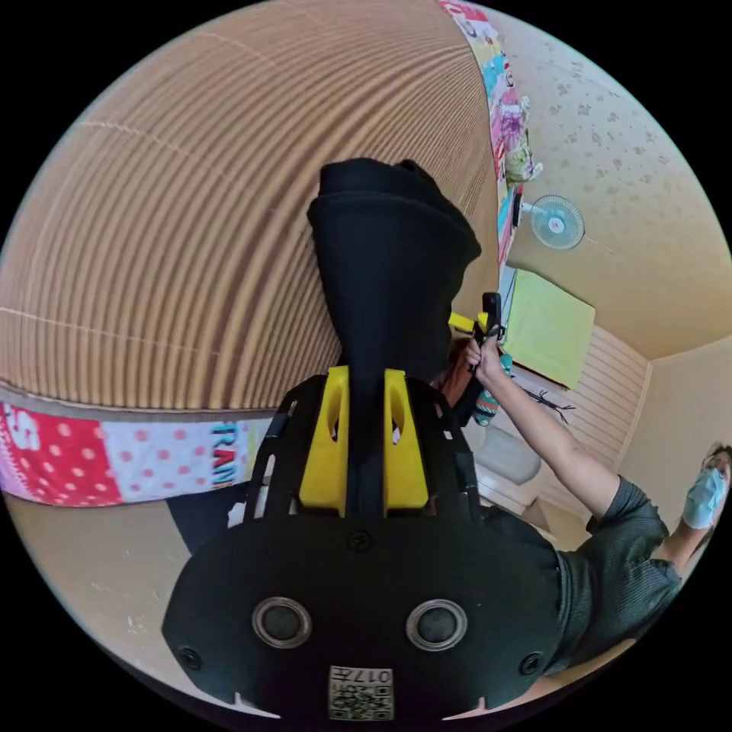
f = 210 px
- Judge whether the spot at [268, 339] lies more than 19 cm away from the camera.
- no
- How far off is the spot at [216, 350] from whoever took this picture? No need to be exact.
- About 9 cm.
